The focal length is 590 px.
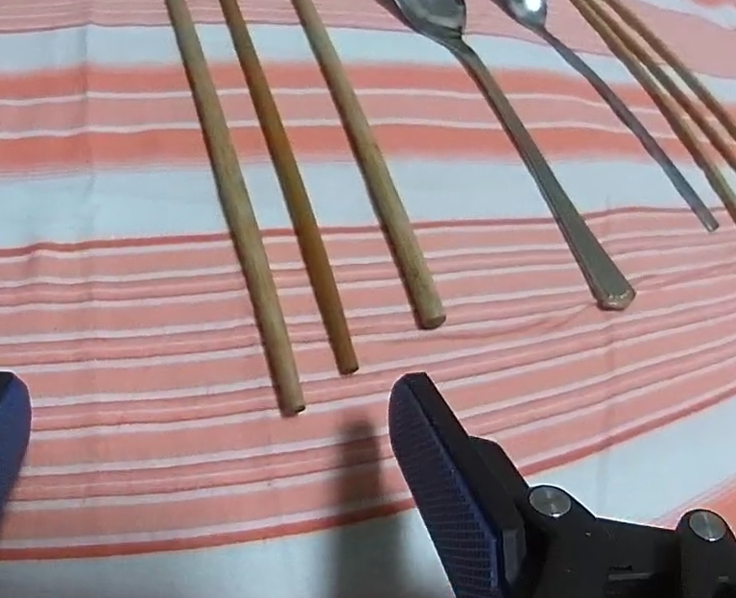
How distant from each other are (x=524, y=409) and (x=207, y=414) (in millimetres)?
83

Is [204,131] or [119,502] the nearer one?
[119,502]

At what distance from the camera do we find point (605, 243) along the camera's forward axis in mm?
203

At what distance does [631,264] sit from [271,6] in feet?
0.588

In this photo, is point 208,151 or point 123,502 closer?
point 123,502

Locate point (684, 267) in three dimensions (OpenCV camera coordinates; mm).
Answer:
(127, -8, 210)

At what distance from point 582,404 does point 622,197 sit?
0.099 meters

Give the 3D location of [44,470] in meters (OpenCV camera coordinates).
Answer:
(-0.068, 0.040, 0.112)

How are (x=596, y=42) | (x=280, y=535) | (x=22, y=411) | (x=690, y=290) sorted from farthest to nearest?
(x=596, y=42), (x=690, y=290), (x=280, y=535), (x=22, y=411)

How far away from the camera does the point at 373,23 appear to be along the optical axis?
24.3 cm

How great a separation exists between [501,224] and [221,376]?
4.16 inches

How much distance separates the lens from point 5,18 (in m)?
0.185

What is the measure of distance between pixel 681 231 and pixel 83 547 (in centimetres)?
23.5

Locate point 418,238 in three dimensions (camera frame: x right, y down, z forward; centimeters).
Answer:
(1.6, -1.8, 17.9)

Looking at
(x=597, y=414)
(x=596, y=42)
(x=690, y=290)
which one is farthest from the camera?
(x=596, y=42)

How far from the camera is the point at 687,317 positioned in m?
0.195

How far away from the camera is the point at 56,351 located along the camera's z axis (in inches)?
5.00

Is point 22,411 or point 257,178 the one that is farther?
point 257,178

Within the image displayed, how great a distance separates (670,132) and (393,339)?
206 millimetres

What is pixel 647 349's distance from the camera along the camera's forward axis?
0.180 m

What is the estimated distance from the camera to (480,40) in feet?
0.844

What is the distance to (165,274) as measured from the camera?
14.8 cm

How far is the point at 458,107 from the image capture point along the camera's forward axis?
0.222 meters
